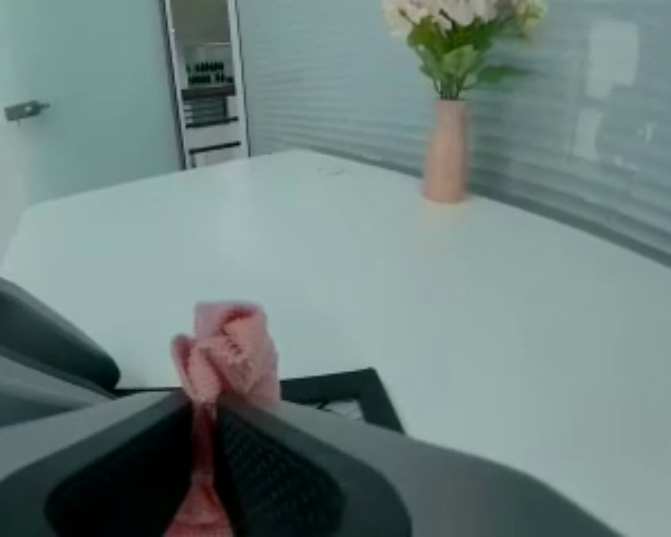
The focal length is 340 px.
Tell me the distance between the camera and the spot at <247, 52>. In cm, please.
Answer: The depth is 82.4cm.
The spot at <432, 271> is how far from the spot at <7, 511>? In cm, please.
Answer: I'd say 30.4cm.
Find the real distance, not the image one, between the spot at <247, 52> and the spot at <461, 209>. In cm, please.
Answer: Just about 76.8cm.
